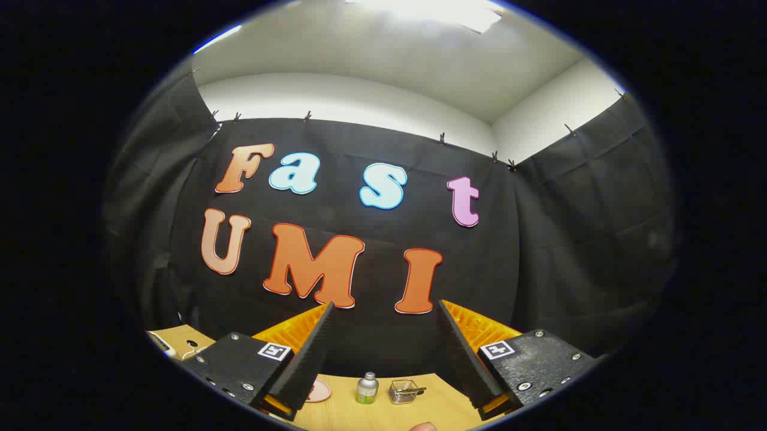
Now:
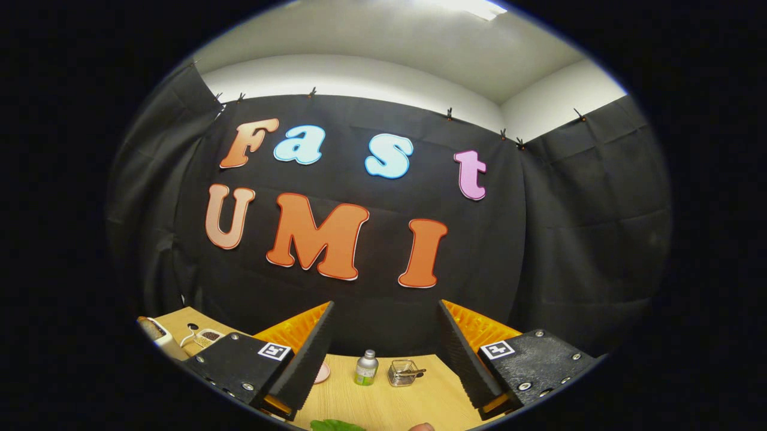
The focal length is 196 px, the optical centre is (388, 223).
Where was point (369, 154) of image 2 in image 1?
[363, 185]
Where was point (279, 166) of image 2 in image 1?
[274, 195]
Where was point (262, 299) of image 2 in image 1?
[260, 325]
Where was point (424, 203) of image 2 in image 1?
[418, 232]
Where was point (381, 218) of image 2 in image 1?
[376, 249]
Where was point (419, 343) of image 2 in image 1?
[417, 363]
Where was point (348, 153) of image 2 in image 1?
[343, 183]
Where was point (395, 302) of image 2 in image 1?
[393, 327]
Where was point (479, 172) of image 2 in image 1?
[472, 199]
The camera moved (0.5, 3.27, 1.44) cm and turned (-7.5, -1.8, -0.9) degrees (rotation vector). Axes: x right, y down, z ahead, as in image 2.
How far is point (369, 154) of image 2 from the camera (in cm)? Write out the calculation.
In image 1: (363, 185)
Lens distortion: too large to triangulate
Estimated depth ≈ 80.3 cm
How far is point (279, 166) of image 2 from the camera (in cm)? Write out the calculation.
In image 1: (274, 195)
Lens distortion: too large to triangulate
Estimated depth ≈ 73.7 cm
